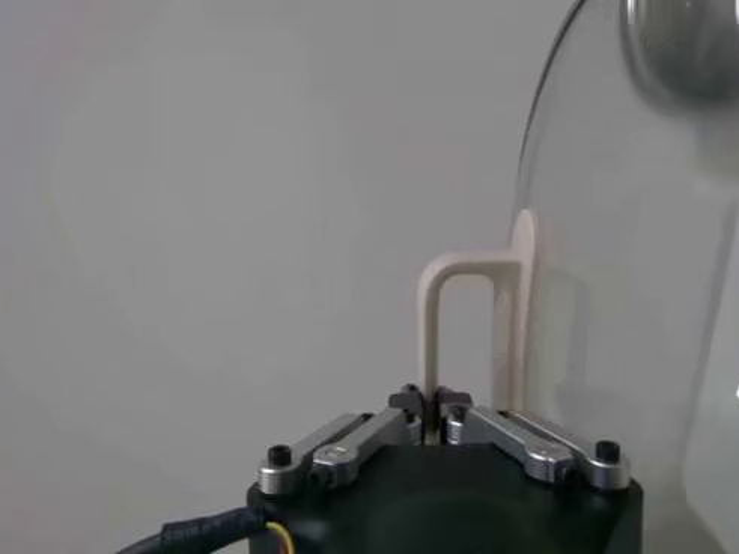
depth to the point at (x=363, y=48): 50.6 cm.
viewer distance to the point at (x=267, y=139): 53.7 cm.
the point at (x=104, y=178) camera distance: 56.6 cm.
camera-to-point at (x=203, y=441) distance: 62.7 cm.
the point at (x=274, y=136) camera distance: 53.5 cm.
